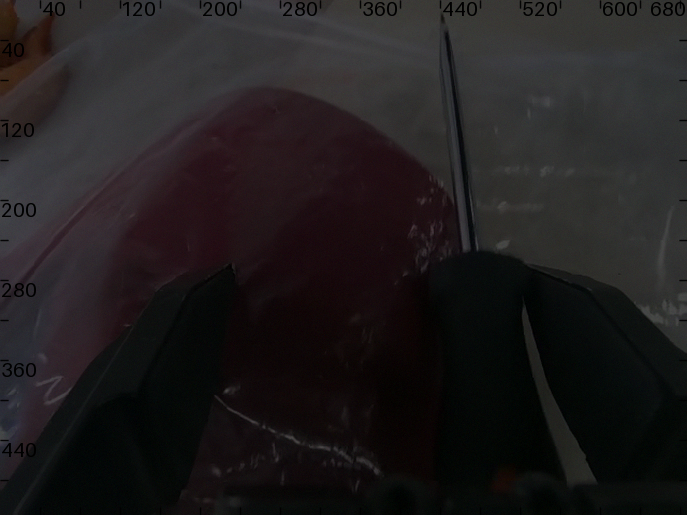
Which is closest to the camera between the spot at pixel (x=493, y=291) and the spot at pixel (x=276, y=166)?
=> spot at pixel (x=493, y=291)
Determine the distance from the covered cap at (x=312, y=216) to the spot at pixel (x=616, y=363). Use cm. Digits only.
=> 6.8
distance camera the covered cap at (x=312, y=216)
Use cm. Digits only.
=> 10.3
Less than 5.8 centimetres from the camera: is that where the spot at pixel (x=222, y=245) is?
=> no
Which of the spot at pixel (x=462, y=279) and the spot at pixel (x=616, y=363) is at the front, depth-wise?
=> spot at pixel (x=616, y=363)
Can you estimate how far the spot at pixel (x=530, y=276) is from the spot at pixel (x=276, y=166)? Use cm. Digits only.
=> 6.8
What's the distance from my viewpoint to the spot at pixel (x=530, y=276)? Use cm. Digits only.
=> 9.5
